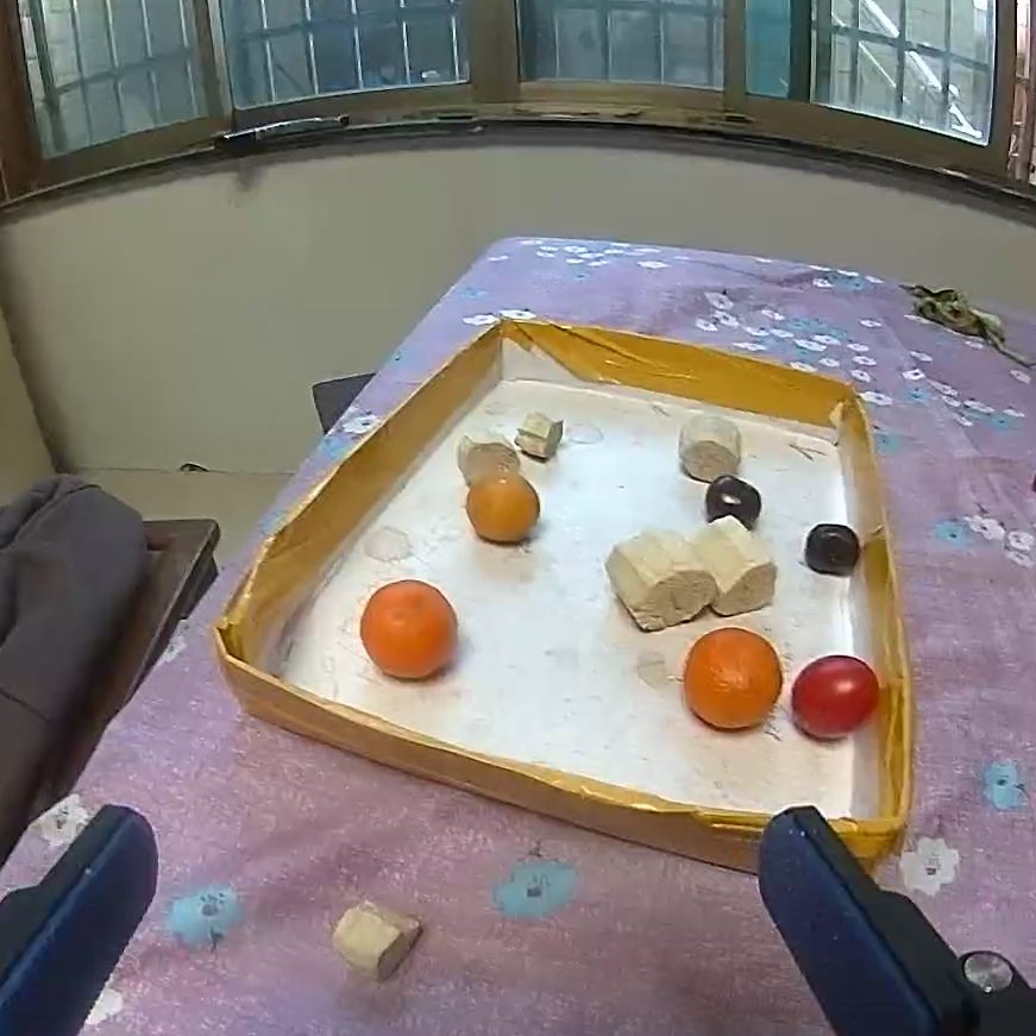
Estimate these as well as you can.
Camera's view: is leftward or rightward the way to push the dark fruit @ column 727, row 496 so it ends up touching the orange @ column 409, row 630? leftward
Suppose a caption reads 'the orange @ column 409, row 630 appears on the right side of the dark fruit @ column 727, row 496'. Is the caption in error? yes
